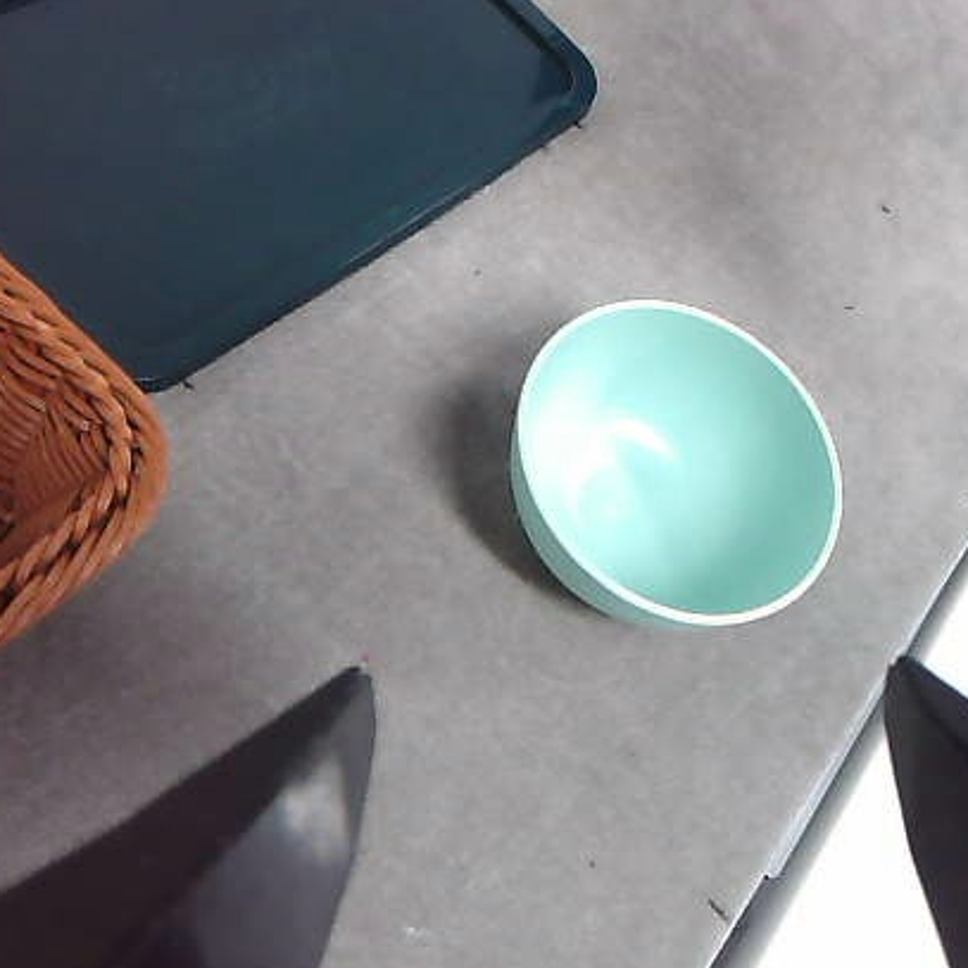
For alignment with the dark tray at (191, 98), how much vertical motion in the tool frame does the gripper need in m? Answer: up by 0.046
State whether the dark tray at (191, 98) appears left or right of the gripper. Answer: left
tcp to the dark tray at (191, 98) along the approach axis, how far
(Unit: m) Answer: 0.323
